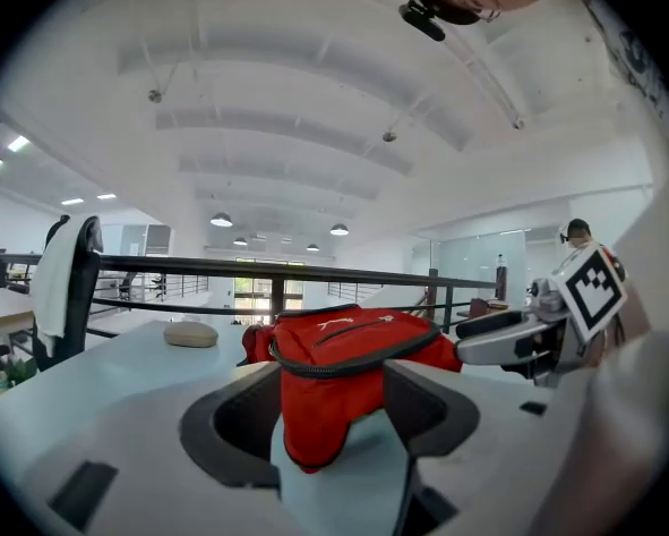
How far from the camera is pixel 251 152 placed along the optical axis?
329.2cm

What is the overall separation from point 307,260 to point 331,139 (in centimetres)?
532.2

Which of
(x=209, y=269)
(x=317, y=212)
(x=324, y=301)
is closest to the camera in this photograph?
(x=209, y=269)

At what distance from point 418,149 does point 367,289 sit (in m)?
4.333

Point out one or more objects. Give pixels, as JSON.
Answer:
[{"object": "backpack", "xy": [344, 347]}]

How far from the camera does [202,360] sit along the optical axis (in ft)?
1.001

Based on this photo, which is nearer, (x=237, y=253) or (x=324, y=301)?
(x=237, y=253)

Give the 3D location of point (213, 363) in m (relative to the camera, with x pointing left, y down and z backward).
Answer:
(0.276, 0.215, -0.307)

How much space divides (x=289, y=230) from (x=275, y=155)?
11.838ft

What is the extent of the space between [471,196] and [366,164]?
2413 millimetres

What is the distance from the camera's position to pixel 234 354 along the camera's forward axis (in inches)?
14.65

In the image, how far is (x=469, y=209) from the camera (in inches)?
101.46

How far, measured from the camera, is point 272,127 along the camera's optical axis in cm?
261.5

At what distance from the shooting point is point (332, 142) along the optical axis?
3061 mm

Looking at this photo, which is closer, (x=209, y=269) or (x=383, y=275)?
(x=209, y=269)

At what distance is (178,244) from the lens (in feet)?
13.901

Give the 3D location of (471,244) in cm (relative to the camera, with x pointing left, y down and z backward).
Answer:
(-391.2, -71.0, -414.4)

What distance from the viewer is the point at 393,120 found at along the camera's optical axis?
2410 millimetres
